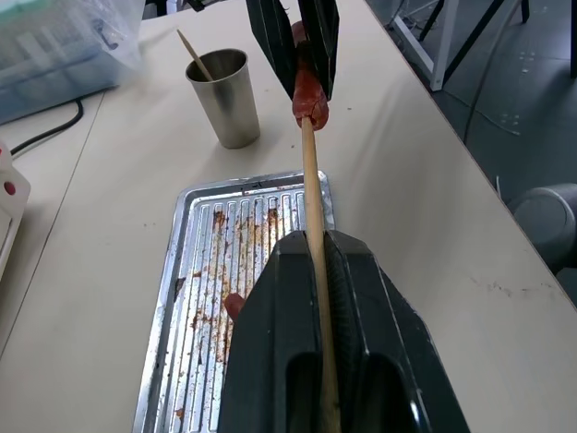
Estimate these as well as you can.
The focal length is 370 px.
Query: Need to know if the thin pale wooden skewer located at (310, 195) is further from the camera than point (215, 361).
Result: No
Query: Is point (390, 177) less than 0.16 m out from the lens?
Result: No
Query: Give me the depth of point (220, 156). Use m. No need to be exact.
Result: 0.39 m
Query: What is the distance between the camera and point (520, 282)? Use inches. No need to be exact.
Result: 9 in
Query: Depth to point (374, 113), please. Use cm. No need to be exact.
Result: 39 cm
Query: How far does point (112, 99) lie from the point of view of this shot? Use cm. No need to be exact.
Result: 52 cm
